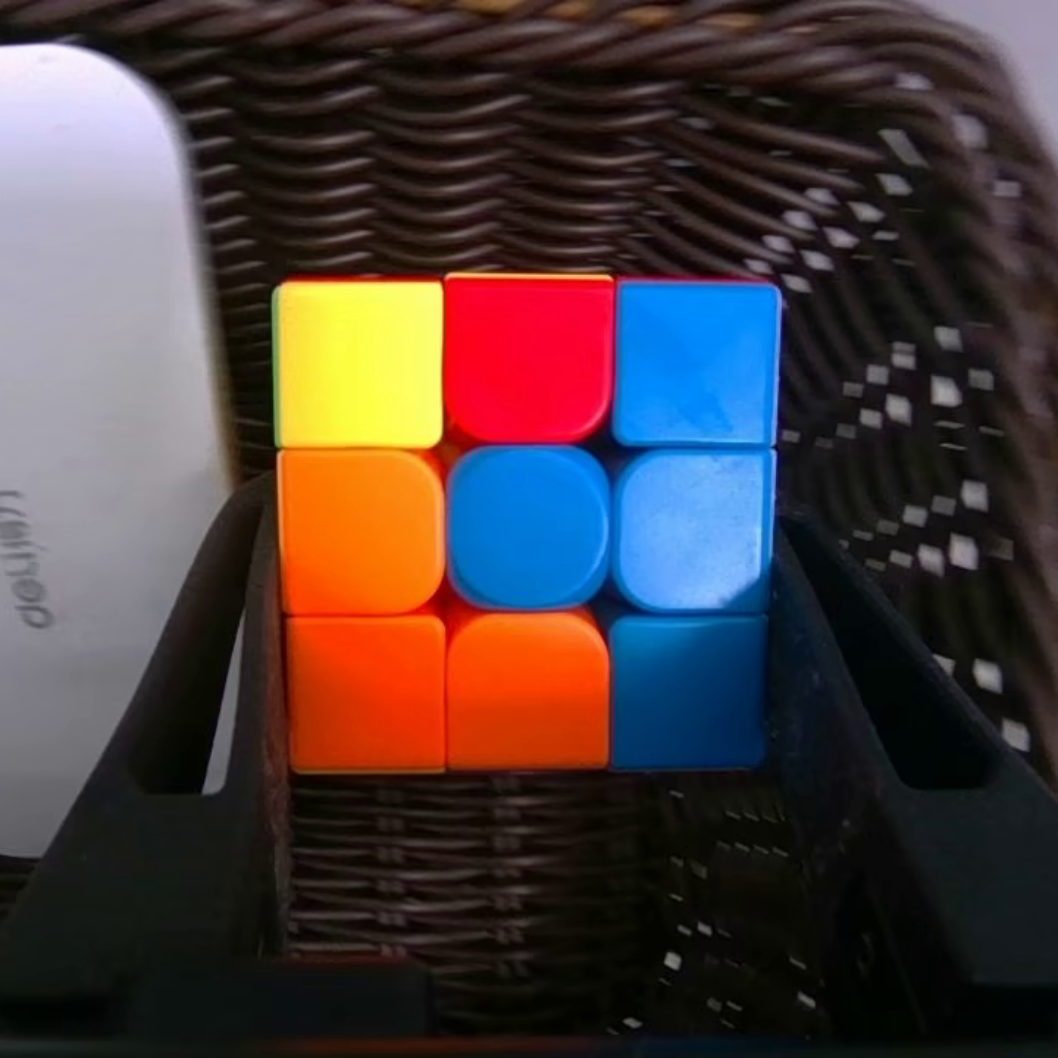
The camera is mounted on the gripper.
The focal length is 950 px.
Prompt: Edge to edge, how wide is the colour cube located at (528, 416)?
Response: about 58mm

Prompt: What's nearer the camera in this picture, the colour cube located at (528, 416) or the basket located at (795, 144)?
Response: the colour cube

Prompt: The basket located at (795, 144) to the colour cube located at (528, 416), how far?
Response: about 65mm

